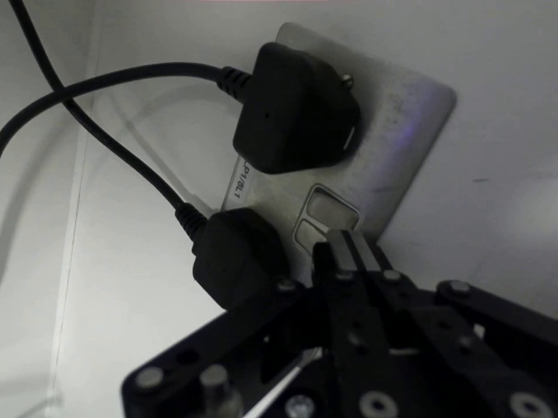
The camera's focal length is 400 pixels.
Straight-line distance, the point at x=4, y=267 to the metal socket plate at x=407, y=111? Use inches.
The metal socket plate at x=407, y=111 lies at a distance from the point at x=4, y=267 of about 13.5 inches.
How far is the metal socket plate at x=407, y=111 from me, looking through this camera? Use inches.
The photo places the metal socket plate at x=407, y=111 at a depth of 5.9 inches.
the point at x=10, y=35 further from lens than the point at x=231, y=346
yes
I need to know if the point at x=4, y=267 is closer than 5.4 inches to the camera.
no
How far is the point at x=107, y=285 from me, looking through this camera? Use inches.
The distance between the lens and the point at x=107, y=285 is 13.1 inches.
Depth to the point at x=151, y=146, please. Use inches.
Measured from the camera, the point at x=151, y=146 is 10.2 inches away.
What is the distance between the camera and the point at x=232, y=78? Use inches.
The z-distance from the camera to the point at x=232, y=78 is 7.2 inches.
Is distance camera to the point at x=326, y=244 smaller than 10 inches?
yes
